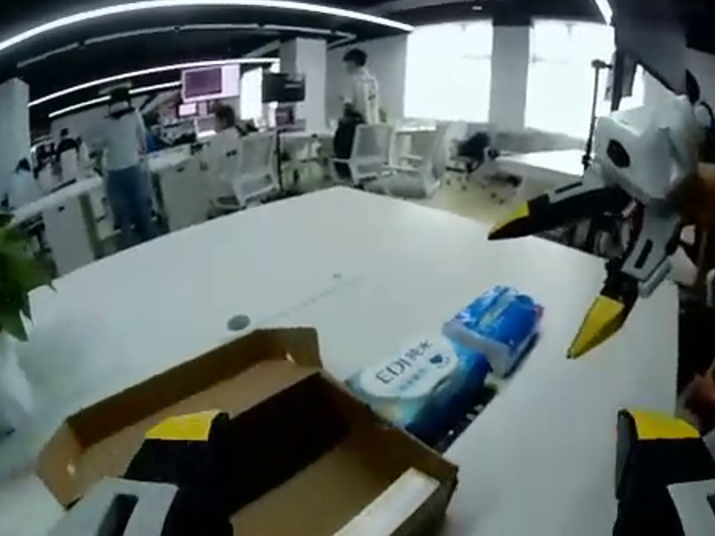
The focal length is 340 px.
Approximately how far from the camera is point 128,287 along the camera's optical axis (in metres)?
0.63

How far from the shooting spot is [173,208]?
277.2cm

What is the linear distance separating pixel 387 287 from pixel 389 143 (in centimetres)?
281.7

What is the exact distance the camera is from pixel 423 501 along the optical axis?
17.9cm

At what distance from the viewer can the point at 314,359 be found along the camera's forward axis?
1.031 feet

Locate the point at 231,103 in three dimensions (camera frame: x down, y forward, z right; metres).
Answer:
(-1.658, 3.034, -1.367)

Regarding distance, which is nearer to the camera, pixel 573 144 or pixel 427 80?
pixel 573 144

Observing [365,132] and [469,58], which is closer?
[365,132]

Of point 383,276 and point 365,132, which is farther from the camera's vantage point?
point 365,132

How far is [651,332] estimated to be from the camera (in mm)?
409

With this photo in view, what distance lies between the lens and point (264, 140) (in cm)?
271.0

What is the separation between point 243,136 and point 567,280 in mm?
2620

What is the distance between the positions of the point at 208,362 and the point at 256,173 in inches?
102.80

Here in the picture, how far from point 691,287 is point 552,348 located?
1.24 meters

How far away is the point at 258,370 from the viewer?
0.40 metres

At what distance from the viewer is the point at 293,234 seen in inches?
33.33

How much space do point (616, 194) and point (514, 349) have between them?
23.6 cm

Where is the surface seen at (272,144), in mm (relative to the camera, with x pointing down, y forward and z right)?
(-1079, 2827, -786)

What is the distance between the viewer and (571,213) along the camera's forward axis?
0.25 metres

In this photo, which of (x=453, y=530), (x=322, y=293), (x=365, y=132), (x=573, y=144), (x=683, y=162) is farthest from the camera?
(x=573, y=144)

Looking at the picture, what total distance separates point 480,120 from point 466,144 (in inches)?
25.50

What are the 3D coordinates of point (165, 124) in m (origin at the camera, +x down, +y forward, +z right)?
(-2.410, 4.802, -3.431)

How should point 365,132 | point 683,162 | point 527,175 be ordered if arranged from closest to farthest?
point 683,162 < point 527,175 < point 365,132
